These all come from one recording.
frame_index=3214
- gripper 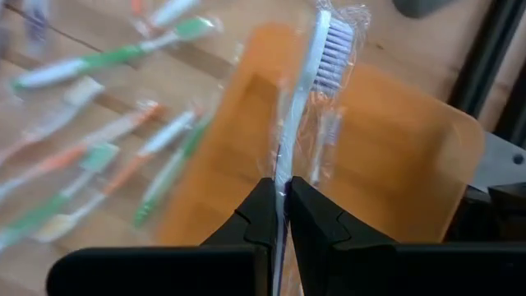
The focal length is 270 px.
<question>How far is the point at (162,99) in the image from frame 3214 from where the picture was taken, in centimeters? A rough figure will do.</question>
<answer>Approx. 25 centimetres.</answer>
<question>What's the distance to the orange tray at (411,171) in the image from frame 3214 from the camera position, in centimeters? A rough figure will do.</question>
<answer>Approx. 25 centimetres.</answer>
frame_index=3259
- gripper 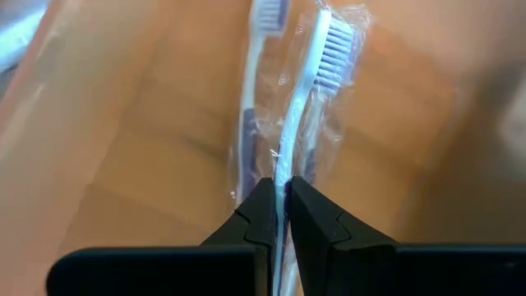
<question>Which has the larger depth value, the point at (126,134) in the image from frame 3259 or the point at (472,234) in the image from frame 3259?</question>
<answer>The point at (472,234) in the image from frame 3259.</answer>
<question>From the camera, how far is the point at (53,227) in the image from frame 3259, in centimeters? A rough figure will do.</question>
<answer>Approx. 13 centimetres.</answer>
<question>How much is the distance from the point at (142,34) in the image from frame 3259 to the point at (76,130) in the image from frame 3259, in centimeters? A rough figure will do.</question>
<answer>Approx. 5 centimetres.</answer>
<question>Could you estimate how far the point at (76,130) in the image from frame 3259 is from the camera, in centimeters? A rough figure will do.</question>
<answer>Approx. 12 centimetres.</answer>
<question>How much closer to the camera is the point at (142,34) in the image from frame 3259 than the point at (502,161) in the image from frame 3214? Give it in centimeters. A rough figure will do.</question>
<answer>11 centimetres.</answer>
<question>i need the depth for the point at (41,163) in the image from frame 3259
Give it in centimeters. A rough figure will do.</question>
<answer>Approx. 12 centimetres.</answer>
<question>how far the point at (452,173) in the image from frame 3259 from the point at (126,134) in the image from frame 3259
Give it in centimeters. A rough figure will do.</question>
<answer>Approx. 19 centimetres.</answer>
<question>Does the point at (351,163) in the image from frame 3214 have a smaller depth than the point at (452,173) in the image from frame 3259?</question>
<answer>No.</answer>
